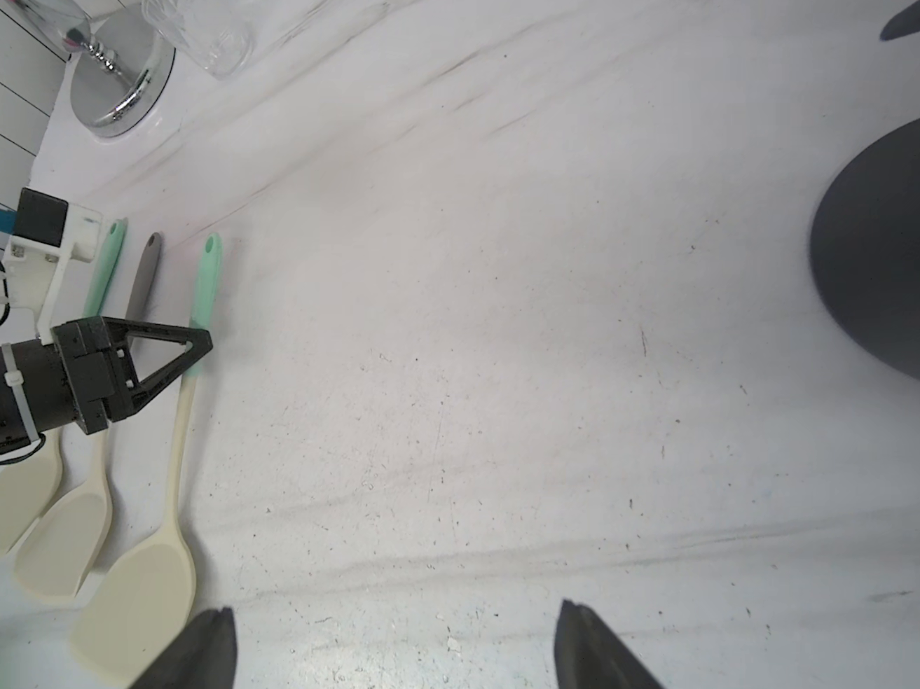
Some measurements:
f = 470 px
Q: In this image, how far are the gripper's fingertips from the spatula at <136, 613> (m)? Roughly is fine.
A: 0.38 meters.
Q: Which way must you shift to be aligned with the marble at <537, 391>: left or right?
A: I'm going with right.
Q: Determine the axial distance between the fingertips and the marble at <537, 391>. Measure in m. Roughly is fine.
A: 0.19 meters.
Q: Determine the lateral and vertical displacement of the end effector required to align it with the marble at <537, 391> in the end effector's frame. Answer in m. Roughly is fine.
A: Shift 0.09 meters right and 0.06 meters down.
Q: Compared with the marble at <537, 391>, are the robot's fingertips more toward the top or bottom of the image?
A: The robot's fingertips are nearer the bottom of the image than the marble at <537, 391>.
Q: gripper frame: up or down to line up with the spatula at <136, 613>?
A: Move the gripper down.
